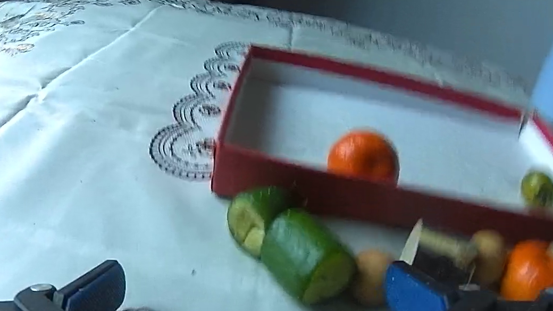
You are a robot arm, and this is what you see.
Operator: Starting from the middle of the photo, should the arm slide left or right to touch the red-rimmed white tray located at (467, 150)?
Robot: Right
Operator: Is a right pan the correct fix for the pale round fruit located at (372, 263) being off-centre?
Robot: Yes
